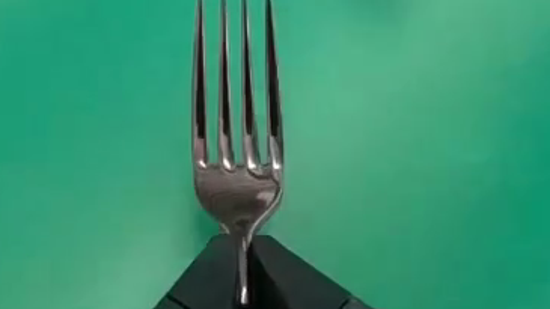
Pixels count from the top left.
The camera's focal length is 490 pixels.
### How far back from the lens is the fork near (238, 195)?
Estimated at 11.6 cm.

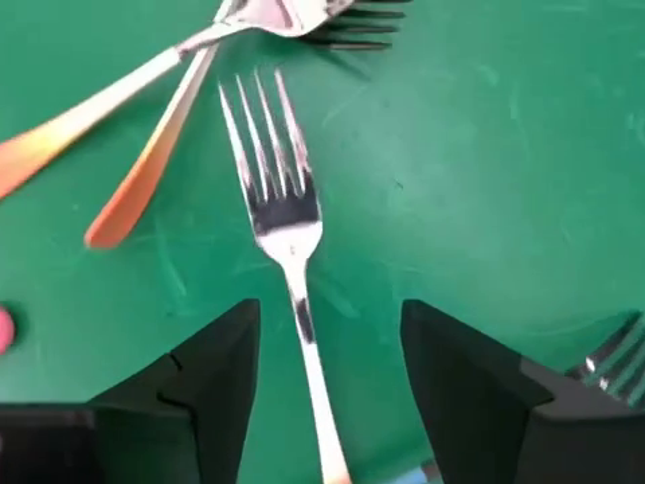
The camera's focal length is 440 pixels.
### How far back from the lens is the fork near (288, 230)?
Estimated at 16.0 cm.

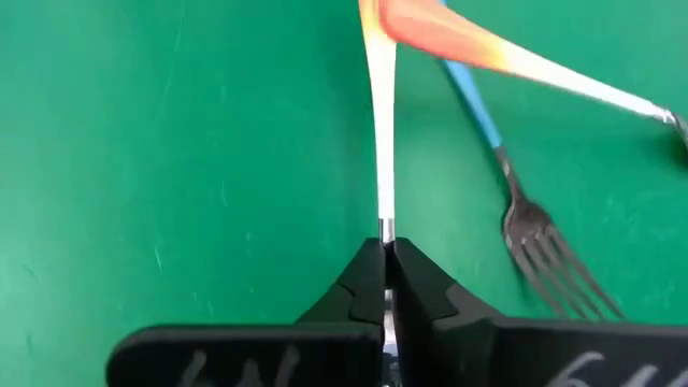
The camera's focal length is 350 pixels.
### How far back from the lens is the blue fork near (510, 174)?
Estimated at 15.2 cm.

